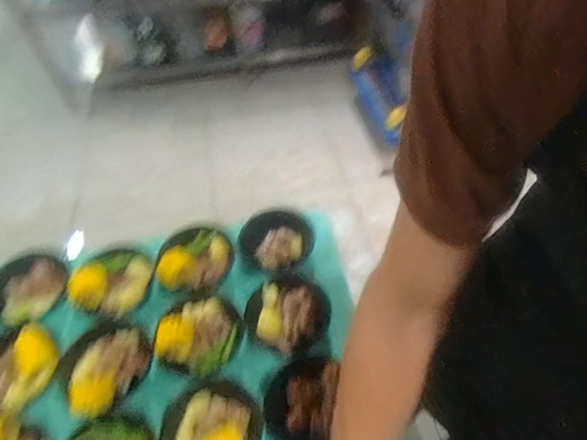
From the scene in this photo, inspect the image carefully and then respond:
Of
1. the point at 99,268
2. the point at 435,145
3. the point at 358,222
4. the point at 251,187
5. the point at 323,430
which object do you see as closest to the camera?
the point at 435,145

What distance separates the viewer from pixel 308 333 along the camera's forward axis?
648 mm

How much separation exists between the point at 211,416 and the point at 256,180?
140.1 cm

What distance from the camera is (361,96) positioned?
2.06 metres

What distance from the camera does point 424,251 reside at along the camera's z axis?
0.31 meters

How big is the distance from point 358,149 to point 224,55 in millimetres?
934

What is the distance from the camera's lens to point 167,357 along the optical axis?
0.62m

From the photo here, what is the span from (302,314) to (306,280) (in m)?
0.06

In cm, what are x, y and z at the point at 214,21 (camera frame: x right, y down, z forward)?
(-40.0, -101.7, 208.8)

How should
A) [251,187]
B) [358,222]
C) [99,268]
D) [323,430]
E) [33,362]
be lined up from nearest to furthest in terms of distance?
[323,430], [33,362], [99,268], [358,222], [251,187]

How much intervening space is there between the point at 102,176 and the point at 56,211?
60.5 cm

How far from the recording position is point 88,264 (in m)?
0.71

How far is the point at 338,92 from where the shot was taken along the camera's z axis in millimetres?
2082

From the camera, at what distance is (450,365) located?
44.0cm

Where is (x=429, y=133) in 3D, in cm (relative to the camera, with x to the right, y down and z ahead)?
(8.5, -5.4, 24.5)

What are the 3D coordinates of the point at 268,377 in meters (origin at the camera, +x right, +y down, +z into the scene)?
(-0.036, 0.238, 0.612)

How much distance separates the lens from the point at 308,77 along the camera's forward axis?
2.30 meters

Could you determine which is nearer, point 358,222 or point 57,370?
point 57,370

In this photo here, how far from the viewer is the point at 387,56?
6.636ft

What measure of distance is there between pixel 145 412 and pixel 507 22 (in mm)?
635

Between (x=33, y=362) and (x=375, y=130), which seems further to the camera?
(x=375, y=130)

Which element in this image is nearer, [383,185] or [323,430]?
[323,430]

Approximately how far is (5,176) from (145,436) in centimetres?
199.5
